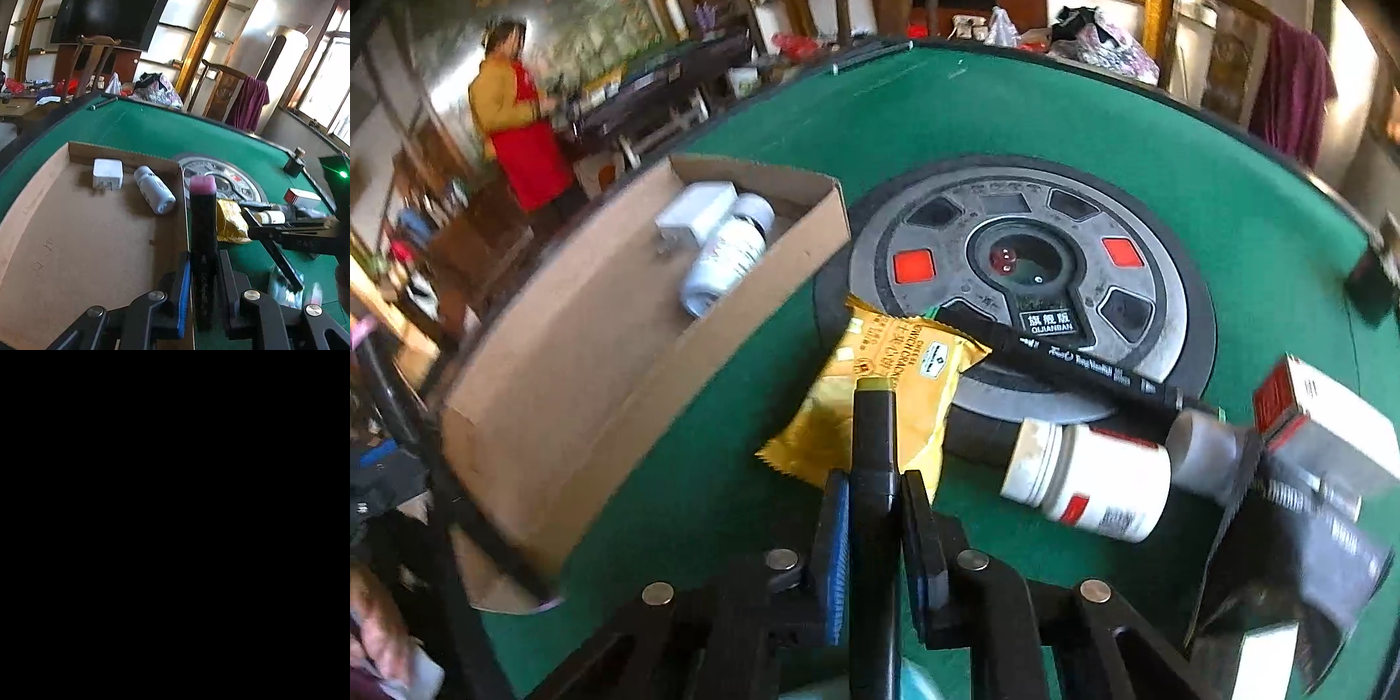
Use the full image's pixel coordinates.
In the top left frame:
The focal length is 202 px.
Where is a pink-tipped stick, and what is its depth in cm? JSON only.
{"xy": [203, 226], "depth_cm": 10.3}
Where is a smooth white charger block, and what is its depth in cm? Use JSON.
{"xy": [108, 178], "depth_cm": 26.4}
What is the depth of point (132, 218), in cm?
25.2
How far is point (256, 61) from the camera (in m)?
1.68
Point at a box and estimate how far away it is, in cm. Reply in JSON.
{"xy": [126, 154], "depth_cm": 30.5}
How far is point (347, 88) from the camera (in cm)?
122.7
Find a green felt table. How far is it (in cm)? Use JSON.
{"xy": [139, 128], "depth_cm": 47.5}
